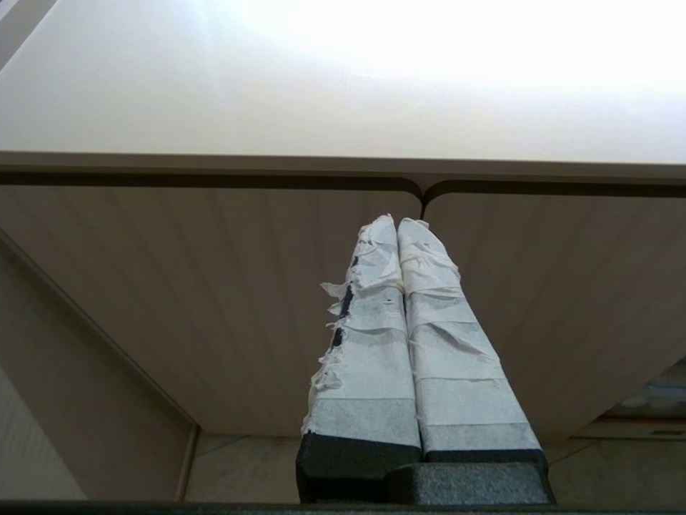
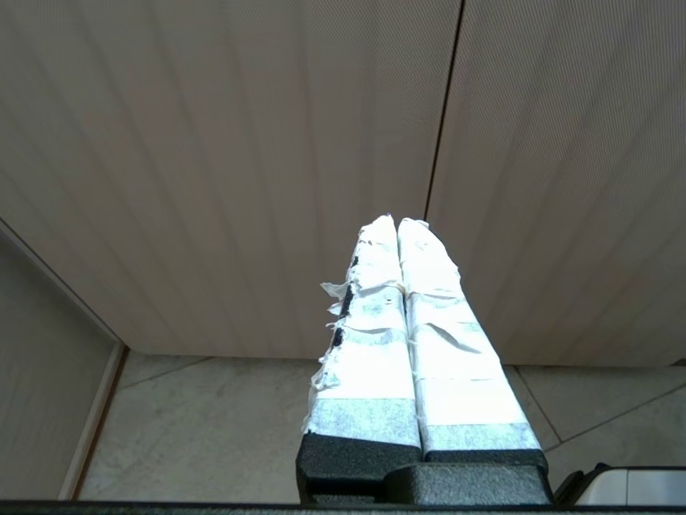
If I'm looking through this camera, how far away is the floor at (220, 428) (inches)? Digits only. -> 27.6
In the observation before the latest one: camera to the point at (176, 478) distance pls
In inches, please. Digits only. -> 40.1
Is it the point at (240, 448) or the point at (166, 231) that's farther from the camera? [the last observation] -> point at (240, 448)
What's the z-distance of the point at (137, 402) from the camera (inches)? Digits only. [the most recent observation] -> 28.4
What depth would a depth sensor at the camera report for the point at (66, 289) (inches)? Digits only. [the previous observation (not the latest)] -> 21.7
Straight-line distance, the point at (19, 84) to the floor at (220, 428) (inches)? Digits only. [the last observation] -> 21.0
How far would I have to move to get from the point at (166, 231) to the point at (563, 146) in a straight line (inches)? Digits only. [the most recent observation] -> 14.4
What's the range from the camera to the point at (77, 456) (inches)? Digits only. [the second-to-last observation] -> 26.4
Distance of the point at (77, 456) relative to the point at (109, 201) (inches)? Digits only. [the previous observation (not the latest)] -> 18.0
